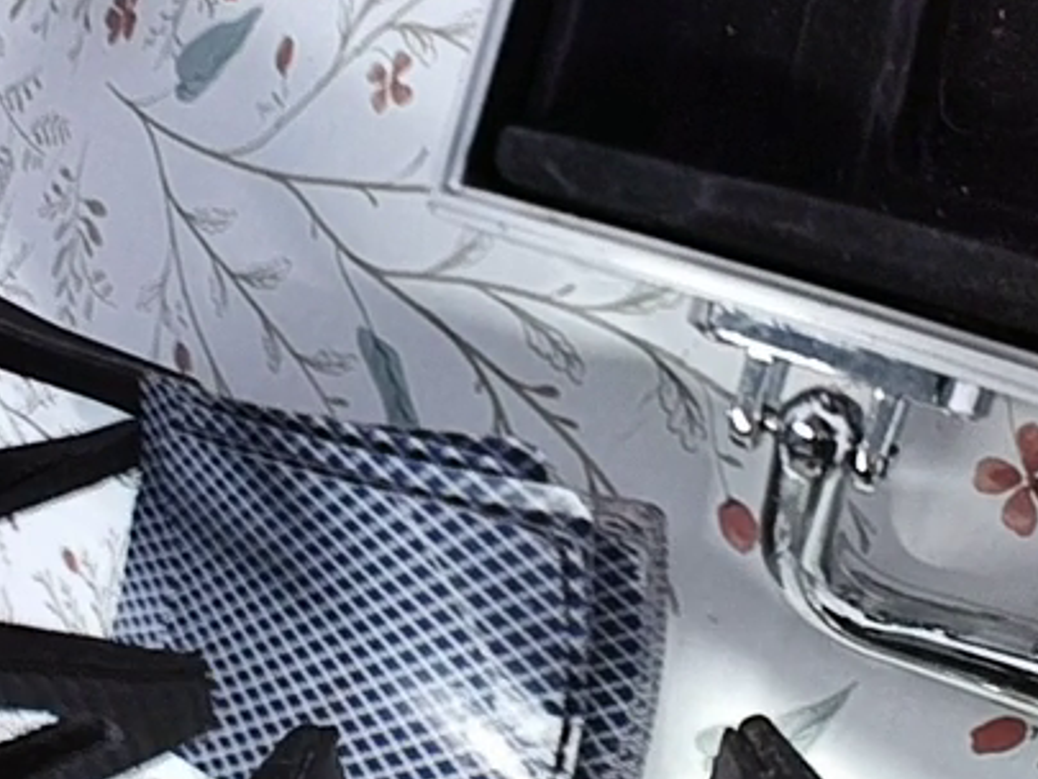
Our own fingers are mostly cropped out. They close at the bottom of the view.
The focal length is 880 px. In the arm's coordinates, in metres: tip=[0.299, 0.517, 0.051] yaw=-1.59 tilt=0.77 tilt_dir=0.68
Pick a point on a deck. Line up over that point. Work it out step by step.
Deck: at (385, 641)
Going straight down, the gripper lands at: (594, 721)
Error right in the picture ≈ -0.029 m
Error up in the picture ≈ 0.009 m
Picture right, in the arm's axes = (cos(yaw), sin(yaw)) = (cos(-1.59), sin(-1.59)) = (-0.019, -1.000)
Picture up, in the arm's axes = (-sin(yaw), cos(yaw)) = (1.000, -0.019)
Move = error right * picture right + error up * picture up = -0.029 * (-0.019, -1.000) + 0.009 * (1.000, -0.019) = (0.010, 0.029) m
New position = tip + move = (0.299, 0.517) + (0.010, 0.029) = (0.309, 0.546) m
Length of the move = sqrt(0.010^2 + 0.029^2) = 0.031 m
Already lined up (within 0.02 m)? 0.031 >= 0.02, so no
